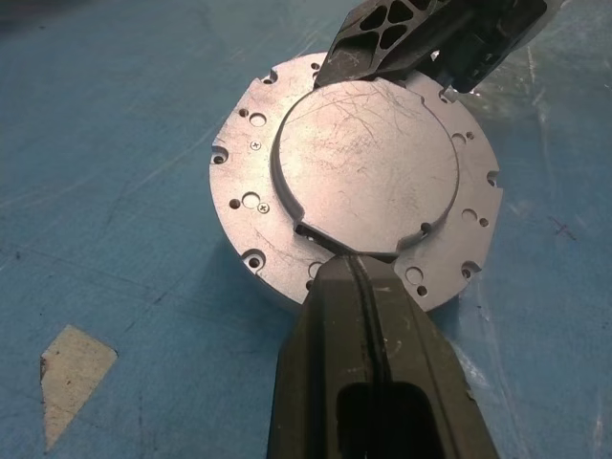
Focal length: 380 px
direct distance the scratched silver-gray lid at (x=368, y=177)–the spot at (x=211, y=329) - 7.5 centimeters
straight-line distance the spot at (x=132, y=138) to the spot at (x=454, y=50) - 17.7 centimeters
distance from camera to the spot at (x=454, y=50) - 15.2 centimeters
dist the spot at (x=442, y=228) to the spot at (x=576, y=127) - 14.6 centimeters
